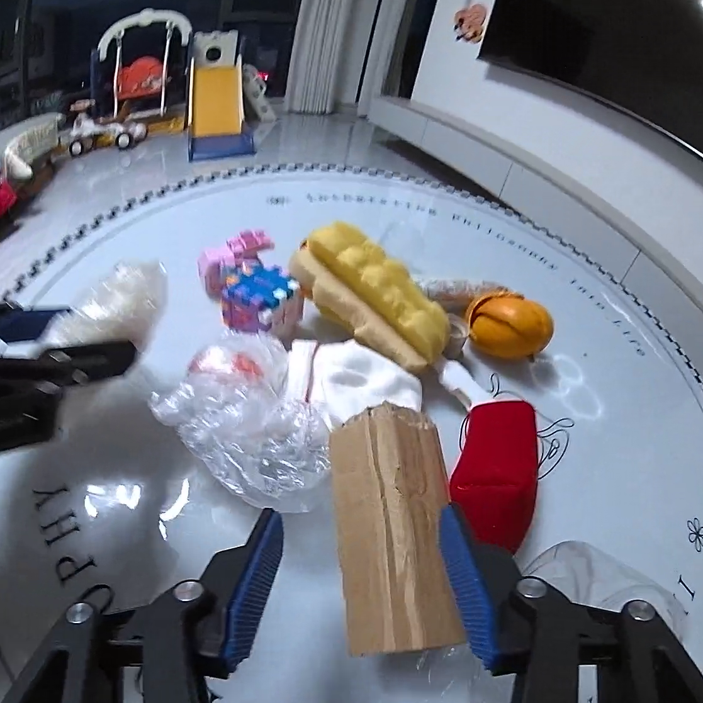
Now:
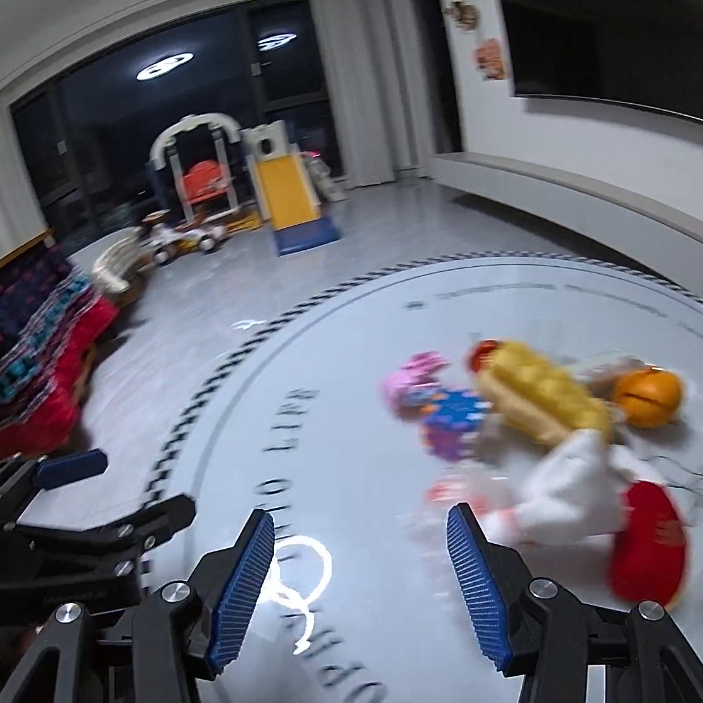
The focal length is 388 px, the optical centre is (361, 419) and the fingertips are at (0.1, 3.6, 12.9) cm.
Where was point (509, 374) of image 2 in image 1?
[328, 254]
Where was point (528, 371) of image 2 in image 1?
[352, 253]
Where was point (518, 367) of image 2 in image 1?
[341, 248]
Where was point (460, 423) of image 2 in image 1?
[255, 297]
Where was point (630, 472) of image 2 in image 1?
[464, 395]
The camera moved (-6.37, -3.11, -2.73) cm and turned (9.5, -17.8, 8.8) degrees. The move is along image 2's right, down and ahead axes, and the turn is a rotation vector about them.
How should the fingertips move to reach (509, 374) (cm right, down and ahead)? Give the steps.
Match in image 1: (328, 254)
Lens distortion: too large to triangulate
Estimated depth ≈ 24.7 cm
Right of the camera ≈ 9.9 cm
Down from the camera ≈ -3.0 cm
Offset = (right, down, depth) − fingertips = (9.9, -3.0, 24.7) − (0.1, 3.6, 12.9) = (9.8, -6.6, 11.8) cm
Would closing now pinch that exact spot? no
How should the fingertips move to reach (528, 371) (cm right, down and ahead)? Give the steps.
Match in image 1: (352, 253)
Lens distortion: too large to triangulate
Estimated depth ≈ 24.2 cm
Right of the camera ≈ 11.2 cm
Down from the camera ≈ -3.2 cm
Offset = (right, down, depth) − fingertips = (11.2, -3.2, 24.2) − (0.1, 3.6, 12.9) = (11.1, -6.8, 11.3) cm
Would closing now pinch that exact spot? no
